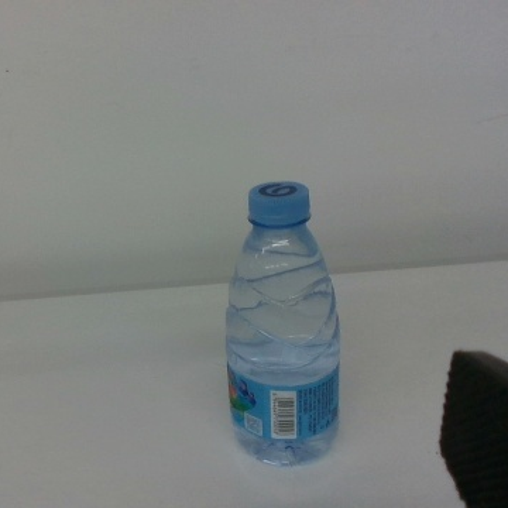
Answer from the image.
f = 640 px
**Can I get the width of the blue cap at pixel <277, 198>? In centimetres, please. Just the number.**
2.9

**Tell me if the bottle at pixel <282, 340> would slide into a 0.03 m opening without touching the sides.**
no

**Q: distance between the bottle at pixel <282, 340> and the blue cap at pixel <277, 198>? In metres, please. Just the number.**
0.075

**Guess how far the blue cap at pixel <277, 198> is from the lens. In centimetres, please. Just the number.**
31.2

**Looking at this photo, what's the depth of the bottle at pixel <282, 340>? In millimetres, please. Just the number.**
332

